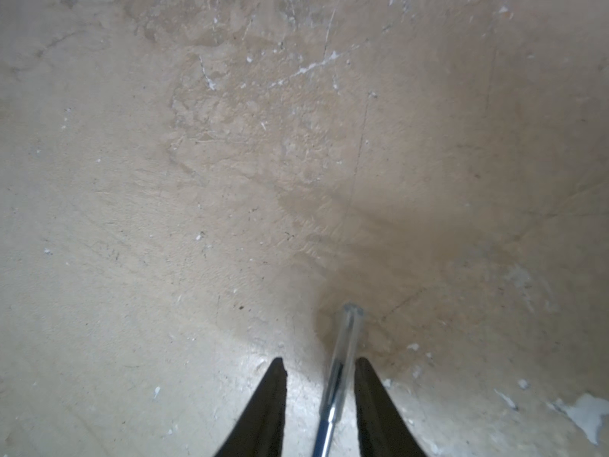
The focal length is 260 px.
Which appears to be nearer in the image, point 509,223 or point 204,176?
point 509,223

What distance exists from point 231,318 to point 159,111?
10.8cm

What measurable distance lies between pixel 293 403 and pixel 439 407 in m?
0.066

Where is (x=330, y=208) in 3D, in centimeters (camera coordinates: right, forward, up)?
(1.3, 12.1, 0.9)

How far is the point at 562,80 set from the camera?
104 millimetres

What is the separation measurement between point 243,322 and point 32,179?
0.473 feet

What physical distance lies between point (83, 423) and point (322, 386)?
0.435 ft

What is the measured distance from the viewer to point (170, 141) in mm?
139

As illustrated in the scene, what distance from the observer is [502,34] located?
10.9 cm

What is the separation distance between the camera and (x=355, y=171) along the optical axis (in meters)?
0.120

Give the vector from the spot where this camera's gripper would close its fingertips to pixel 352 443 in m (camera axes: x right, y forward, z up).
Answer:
(0.016, 0.021, -0.041)

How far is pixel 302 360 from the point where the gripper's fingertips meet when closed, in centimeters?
2.9

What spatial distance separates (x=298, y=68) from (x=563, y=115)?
0.119 m

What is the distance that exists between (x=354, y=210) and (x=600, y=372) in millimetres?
119

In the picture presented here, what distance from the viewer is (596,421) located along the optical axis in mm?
98

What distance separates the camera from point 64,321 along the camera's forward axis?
14.8 cm

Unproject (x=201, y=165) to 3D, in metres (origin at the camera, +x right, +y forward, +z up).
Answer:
(-0.052, 0.135, 0.030)

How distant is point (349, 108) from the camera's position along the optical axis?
121 millimetres

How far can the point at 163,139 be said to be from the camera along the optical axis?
13.9 centimetres

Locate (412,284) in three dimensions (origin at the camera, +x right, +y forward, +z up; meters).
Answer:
(0.049, 0.113, -0.024)

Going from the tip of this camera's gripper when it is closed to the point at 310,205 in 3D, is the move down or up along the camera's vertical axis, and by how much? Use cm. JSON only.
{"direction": "up", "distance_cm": 6.1}

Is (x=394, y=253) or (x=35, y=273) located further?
(x=35, y=273)

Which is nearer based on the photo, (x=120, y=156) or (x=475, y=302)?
(x=475, y=302)

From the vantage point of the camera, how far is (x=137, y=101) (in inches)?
5.62

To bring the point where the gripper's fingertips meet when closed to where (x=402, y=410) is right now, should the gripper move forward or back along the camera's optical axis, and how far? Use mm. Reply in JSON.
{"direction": "forward", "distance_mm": 18}
